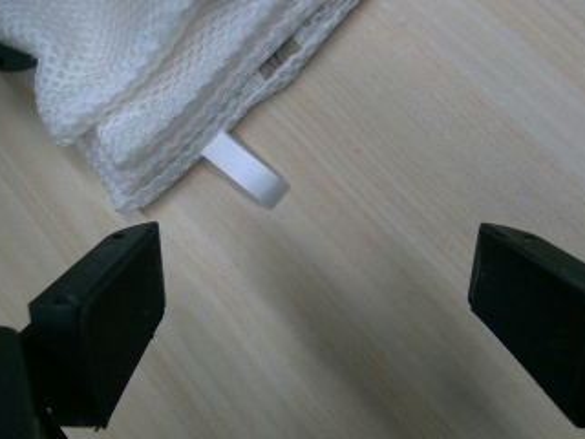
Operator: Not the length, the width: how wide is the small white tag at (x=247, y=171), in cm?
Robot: 1.0 cm
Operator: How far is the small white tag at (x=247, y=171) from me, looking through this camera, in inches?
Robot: 5.4 in
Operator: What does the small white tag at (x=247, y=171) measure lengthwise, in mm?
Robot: 31 mm
